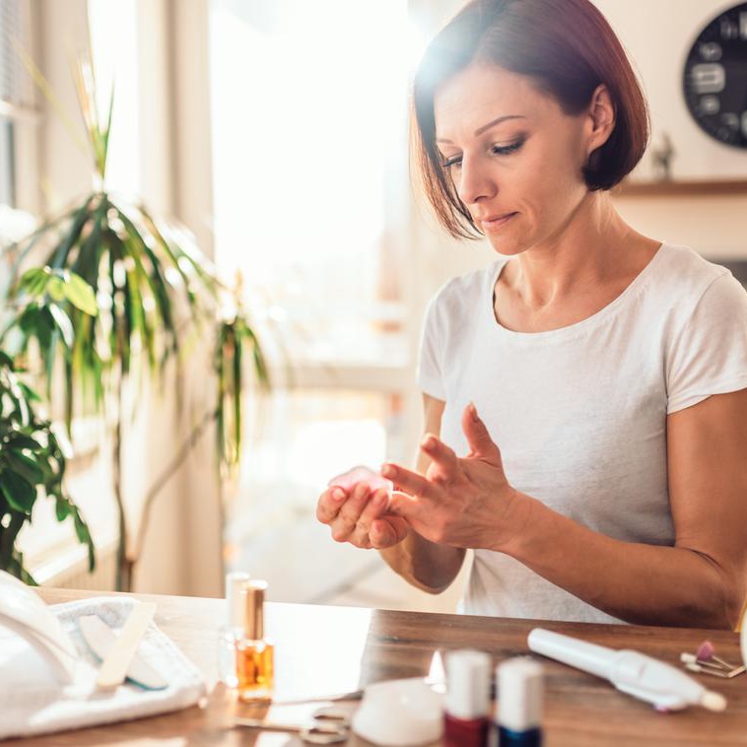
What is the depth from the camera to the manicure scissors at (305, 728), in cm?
77.7
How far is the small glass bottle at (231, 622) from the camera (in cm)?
87.0
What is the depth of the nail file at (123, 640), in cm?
90.2
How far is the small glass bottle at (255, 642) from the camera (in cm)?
84.8
